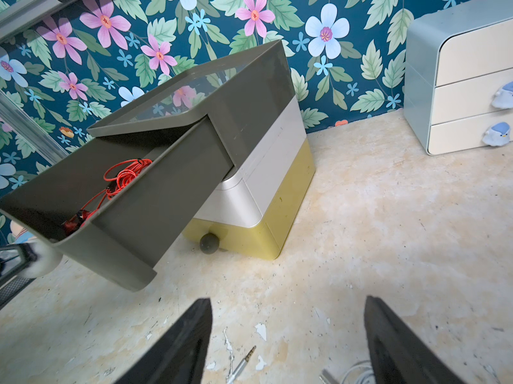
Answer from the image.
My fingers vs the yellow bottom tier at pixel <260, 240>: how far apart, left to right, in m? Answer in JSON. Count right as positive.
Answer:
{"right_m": -0.030}
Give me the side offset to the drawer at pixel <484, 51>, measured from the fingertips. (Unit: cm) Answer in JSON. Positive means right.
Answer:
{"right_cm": 24.5}
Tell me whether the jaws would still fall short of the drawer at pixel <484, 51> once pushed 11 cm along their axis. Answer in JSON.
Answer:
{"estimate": true}
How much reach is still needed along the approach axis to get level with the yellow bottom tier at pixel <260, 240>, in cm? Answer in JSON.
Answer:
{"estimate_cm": 15.9}
